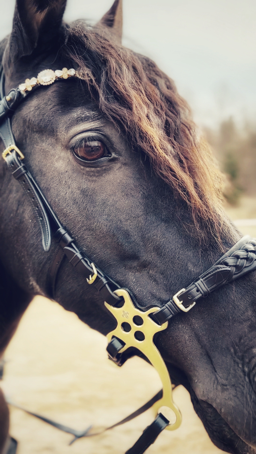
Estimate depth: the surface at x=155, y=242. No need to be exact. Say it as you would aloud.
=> forty-seven centimetres
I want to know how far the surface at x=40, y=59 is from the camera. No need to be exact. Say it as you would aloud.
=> fifty-four centimetres
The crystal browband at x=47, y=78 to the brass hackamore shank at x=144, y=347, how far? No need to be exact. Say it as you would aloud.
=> thirty-seven centimetres
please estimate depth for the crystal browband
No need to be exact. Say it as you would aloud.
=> fifty-one centimetres
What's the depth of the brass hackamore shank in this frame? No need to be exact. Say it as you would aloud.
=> forty-seven centimetres
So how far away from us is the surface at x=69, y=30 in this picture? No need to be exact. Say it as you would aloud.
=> fifty-three centimetres
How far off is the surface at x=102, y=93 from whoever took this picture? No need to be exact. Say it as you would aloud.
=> forty-nine centimetres
